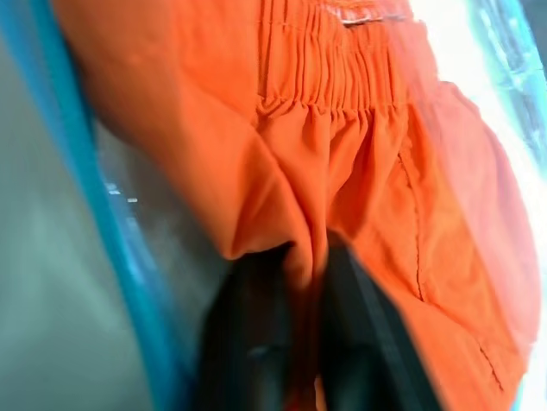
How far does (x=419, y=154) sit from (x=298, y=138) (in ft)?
0.20

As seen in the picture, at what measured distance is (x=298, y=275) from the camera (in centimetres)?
6.9

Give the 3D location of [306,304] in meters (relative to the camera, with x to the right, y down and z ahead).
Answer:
(0.007, 0.020, 0.069)

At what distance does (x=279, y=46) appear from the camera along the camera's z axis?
9.9 cm

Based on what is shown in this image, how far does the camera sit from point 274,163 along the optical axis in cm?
7.4

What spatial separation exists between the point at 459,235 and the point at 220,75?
0.11 meters

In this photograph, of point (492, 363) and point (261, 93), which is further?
point (492, 363)

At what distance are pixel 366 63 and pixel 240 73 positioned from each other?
0.06 metres

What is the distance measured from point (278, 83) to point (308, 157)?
2.5 cm

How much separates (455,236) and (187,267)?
0.11 m

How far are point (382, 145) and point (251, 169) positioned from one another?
0.06 m

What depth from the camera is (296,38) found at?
0.10 m

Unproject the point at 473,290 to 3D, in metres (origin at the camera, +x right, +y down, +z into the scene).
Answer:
(0.078, 0.033, 0.133)

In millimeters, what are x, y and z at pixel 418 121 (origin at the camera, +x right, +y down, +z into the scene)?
(58, -33, 134)

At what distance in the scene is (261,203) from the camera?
0.07 m

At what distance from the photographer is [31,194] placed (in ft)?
0.24

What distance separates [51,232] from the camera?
7.5 cm

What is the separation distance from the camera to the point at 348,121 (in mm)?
113

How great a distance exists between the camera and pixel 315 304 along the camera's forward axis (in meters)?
0.07

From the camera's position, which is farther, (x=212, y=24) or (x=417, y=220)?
(x=417, y=220)

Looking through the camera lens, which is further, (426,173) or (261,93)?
(426,173)
